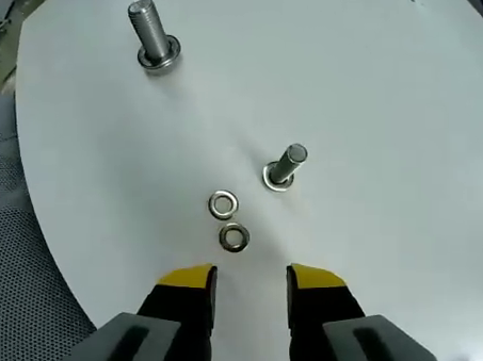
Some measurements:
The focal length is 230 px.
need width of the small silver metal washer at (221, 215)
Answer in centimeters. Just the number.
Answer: 1.8
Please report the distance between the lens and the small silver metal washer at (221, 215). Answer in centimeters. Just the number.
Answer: 14.5
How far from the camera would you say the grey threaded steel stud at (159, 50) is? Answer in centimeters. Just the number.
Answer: 14.7
